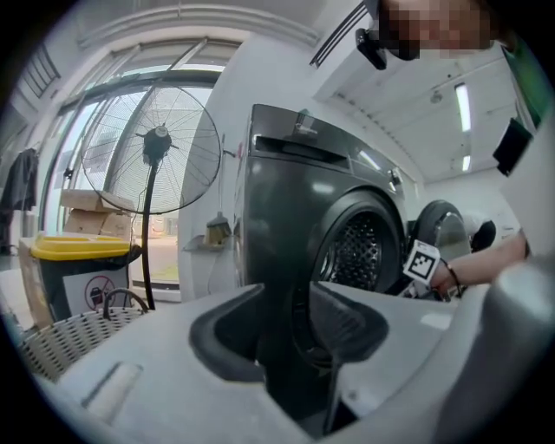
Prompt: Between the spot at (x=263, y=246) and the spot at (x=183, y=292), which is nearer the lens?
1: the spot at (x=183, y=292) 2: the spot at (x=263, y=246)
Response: 2

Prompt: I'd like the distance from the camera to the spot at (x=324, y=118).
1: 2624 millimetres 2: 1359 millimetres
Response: 2

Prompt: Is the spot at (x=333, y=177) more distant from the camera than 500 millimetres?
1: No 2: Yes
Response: 1

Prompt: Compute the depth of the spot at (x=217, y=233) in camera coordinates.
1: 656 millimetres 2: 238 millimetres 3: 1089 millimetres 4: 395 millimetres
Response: 1

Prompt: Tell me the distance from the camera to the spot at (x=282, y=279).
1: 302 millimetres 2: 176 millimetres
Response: 2

